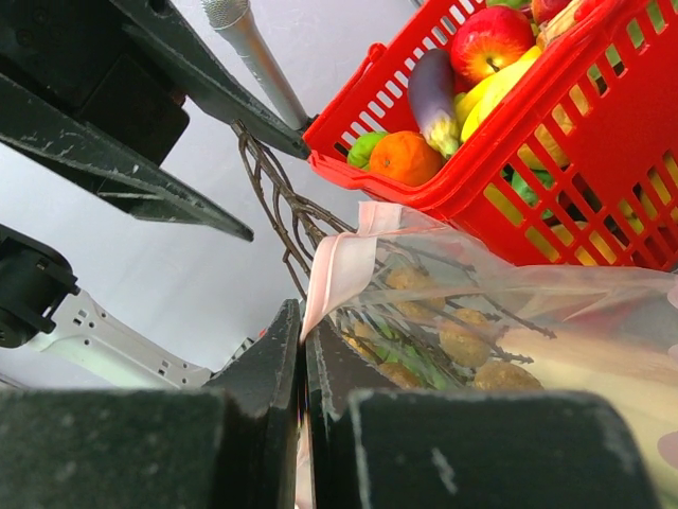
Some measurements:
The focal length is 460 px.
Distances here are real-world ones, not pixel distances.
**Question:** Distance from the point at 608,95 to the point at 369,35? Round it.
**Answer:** 66 centimeters

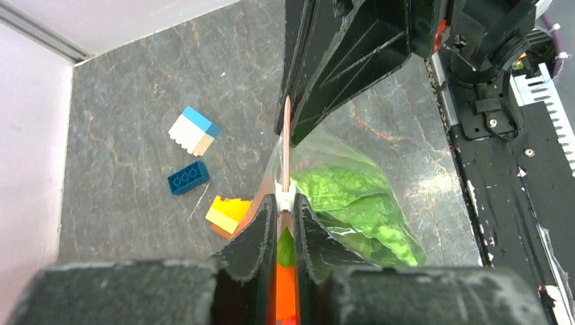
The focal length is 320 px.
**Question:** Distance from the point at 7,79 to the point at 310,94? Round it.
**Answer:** 72 centimeters

